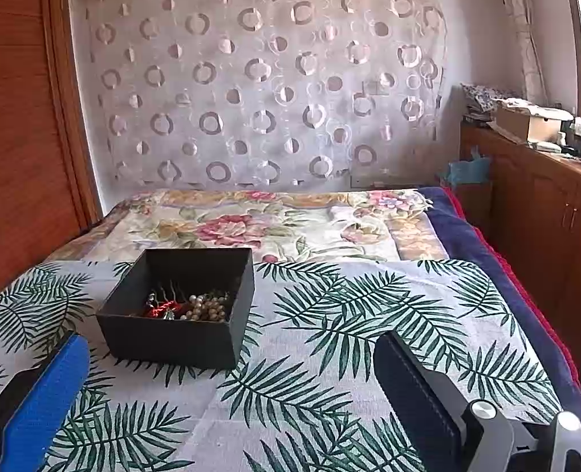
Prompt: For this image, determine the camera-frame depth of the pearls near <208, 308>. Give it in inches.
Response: 13.1 in.

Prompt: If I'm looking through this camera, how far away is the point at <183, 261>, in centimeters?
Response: 38.5 cm.

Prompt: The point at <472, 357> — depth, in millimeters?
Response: 286 mm.

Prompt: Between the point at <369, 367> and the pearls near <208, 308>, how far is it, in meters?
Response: 0.164 m.

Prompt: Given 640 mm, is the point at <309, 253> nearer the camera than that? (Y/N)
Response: N.

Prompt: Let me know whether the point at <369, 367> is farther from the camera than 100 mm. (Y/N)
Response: Y.

